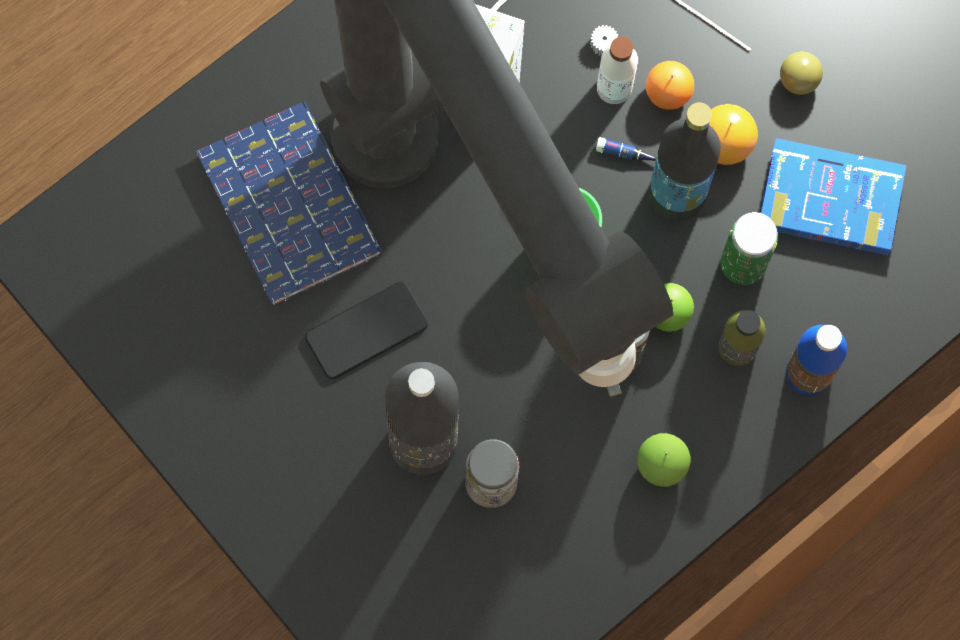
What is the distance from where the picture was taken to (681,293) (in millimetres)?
3237

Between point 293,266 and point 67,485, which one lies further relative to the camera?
point 67,485

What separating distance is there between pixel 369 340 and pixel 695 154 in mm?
493

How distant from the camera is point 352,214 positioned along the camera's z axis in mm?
3296

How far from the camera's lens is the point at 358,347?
3258mm

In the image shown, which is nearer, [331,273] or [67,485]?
[331,273]

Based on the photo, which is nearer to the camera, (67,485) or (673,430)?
(673,430)

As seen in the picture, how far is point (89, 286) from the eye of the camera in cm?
328.3

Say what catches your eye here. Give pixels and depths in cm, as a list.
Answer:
- gear (602,39): 336.4 cm
- bottle (617,71): 325.9 cm

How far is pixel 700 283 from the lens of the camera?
329.7cm

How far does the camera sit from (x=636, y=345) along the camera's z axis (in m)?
3.136

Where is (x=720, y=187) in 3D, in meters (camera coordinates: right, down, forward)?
(0.318, -0.175, 3.333)

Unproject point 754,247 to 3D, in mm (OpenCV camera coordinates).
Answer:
(346, -91, 3173)

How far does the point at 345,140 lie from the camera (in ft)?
10.847

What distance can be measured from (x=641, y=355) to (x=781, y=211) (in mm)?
279

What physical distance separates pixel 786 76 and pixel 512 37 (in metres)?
0.411

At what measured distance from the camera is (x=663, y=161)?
3152 millimetres

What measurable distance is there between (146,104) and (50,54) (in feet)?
0.595
